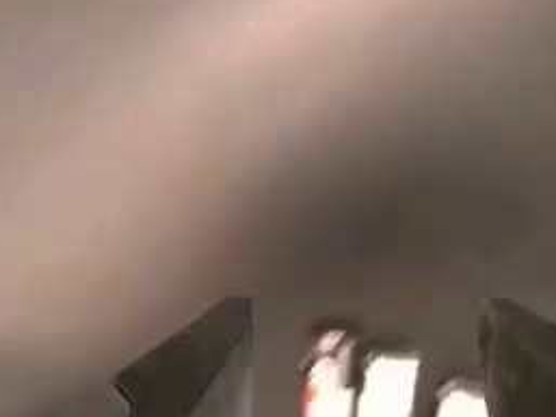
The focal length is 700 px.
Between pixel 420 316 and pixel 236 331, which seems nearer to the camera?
pixel 236 331

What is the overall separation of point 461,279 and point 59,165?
117 millimetres

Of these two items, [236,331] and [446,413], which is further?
[446,413]

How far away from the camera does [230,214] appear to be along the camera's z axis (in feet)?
0.645

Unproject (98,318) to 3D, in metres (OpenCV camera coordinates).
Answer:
(-0.052, 0.032, 0.204)

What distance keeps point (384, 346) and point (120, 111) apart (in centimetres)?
9.9

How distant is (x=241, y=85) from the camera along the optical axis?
192 millimetres

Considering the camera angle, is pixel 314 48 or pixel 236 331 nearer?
pixel 236 331

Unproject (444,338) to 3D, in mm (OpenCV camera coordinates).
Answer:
(47, 36, 194)

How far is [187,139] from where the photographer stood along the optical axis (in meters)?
0.196

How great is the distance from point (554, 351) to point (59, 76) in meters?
0.158

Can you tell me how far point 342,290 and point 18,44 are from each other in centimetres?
11.4

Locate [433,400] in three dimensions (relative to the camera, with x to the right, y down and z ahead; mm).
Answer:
(44, 54, 196)

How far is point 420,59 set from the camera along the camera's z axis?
0.612ft

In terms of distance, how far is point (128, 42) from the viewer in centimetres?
19.5

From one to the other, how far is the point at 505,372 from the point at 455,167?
0.105 metres

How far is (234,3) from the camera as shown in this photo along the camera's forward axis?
190 mm

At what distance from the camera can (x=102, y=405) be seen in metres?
0.069

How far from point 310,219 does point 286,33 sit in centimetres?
5.1

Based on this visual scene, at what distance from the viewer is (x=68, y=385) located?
0.207 m

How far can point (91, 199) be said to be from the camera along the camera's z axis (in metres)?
0.200
